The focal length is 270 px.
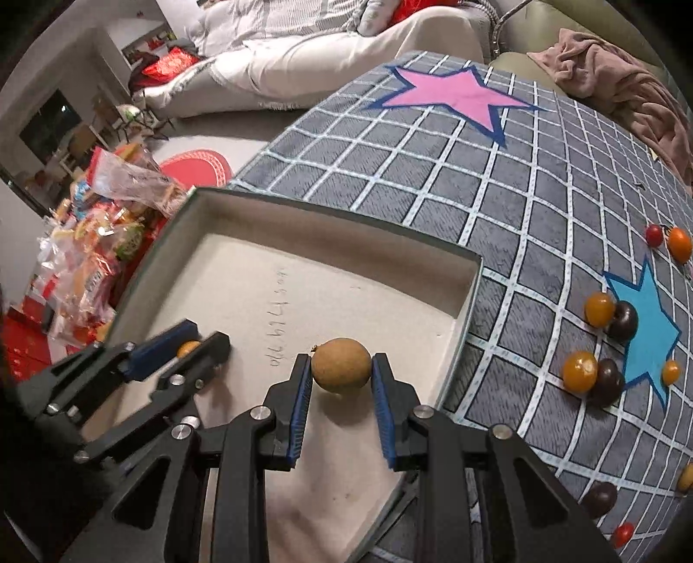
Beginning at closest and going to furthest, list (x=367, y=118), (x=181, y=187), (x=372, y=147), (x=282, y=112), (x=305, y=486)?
(x=305, y=486)
(x=372, y=147)
(x=367, y=118)
(x=181, y=187)
(x=282, y=112)

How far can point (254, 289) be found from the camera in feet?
0.539

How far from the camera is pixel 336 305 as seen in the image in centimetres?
14.9

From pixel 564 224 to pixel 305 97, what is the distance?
110.5cm

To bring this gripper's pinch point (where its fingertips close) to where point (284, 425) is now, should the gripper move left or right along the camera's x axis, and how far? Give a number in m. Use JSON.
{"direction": "left", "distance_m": 0.018}

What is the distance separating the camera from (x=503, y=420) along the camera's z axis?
0.108m

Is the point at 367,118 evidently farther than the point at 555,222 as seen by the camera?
Yes

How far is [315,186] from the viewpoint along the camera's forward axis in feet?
0.643

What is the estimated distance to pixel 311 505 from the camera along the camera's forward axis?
10.7 cm

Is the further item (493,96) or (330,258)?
(493,96)

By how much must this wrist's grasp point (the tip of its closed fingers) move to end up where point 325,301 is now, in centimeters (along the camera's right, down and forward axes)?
(-1.0, -3.4, 2.2)

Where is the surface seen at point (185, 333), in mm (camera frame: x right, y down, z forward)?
(-94, 22, 142)

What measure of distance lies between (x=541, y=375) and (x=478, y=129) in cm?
22.3

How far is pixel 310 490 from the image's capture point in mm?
111

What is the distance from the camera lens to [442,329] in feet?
0.438

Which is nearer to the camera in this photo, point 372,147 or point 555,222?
point 555,222

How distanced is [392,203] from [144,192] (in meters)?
0.547

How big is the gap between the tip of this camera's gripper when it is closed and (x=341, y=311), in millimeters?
34

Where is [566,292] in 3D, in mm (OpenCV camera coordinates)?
(144, -2, 124)

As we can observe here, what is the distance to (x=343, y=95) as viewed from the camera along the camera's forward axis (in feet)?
0.823

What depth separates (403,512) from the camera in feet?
0.327

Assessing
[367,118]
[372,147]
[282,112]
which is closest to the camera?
[372,147]

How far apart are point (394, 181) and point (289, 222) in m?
0.084

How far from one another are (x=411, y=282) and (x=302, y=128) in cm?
20.3

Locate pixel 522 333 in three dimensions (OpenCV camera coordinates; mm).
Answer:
(102, 21, 123)

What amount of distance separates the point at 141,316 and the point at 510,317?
9.72 inches

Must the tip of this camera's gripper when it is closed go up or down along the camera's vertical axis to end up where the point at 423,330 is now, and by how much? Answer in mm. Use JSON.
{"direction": "up", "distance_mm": 18}
